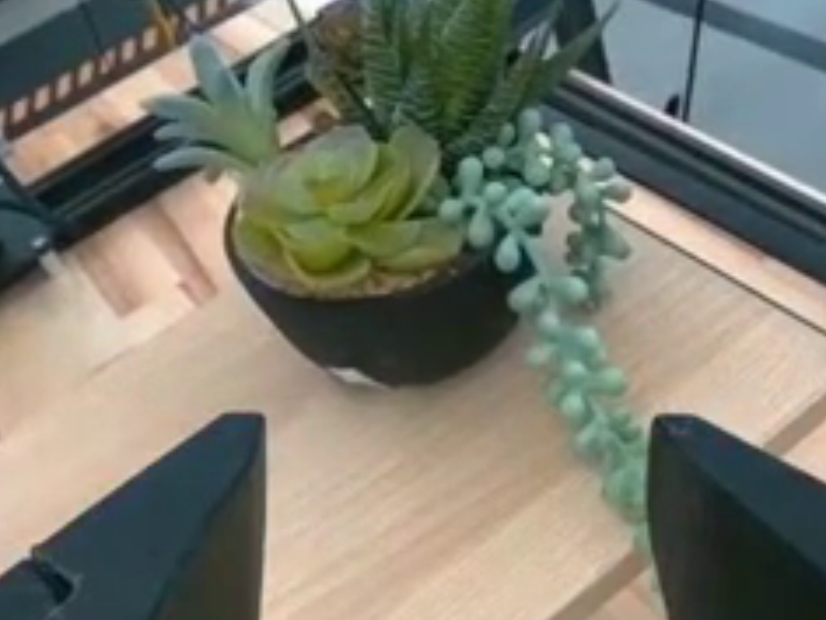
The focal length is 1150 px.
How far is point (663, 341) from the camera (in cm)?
36.0
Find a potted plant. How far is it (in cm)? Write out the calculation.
Pixel: (390, 225)
Edges: (290, 341), (622, 182)
Span in the image = √((622 - 290)² + (341 - 182)²) = 368 px
Actual span ≈ 11.3 cm
Distance from the camera = focal length × actual span / span in the image = 1150 × 11.3 / 368 = 35.3 cm
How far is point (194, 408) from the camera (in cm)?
40.6
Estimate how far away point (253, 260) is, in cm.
34.6
